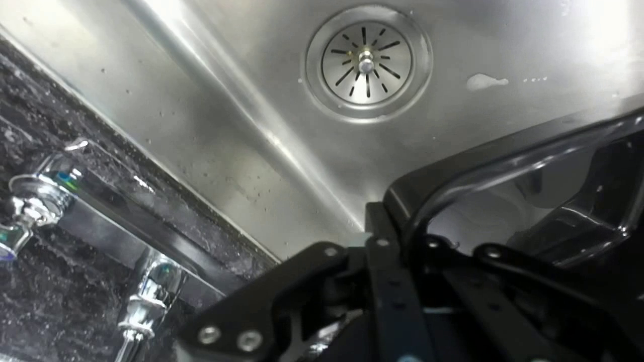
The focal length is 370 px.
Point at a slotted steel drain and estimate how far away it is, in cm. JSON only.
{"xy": [370, 58], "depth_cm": 32.3}
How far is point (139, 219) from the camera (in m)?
0.29
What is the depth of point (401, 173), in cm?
41.3
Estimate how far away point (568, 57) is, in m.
0.30
